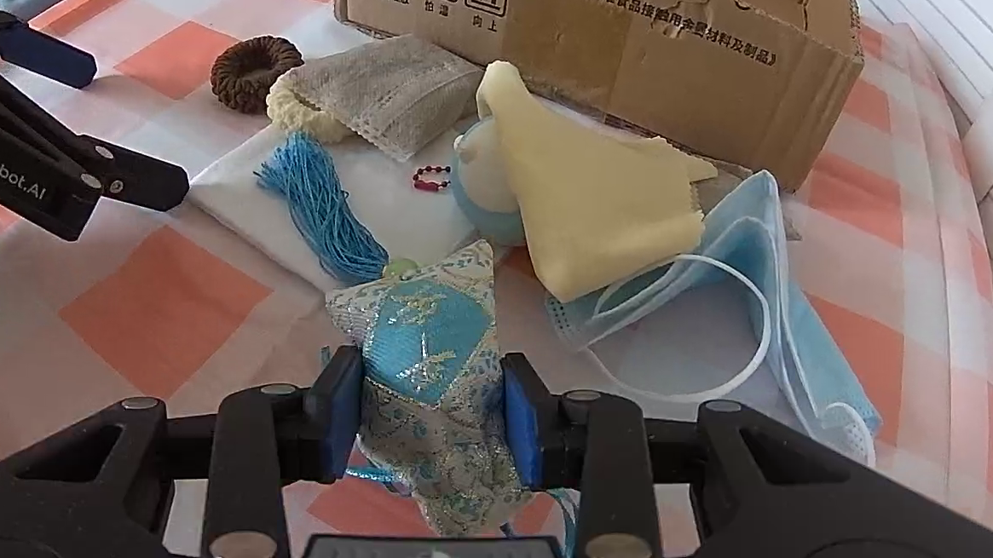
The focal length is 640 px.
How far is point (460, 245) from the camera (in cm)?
22.2
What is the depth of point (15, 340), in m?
0.18
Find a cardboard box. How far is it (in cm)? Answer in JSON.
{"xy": [650, 1], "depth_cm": 23.6}
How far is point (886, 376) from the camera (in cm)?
19.3
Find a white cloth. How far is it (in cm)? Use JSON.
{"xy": [423, 227], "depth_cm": 22.5}
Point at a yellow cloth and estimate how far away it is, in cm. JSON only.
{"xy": [608, 208], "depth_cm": 18.2}
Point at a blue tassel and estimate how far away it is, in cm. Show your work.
Location: (300, 169)
Edge pixels: (299, 232), (347, 197)
Apparent size = sqrt((347 - 299)^2 + (232 - 197)^2) = 59 px
Actual size ≈ 2.1 cm
Depth = focal length * actual size / apparent size = 640 * 2.1 / 59 = 22.8 cm
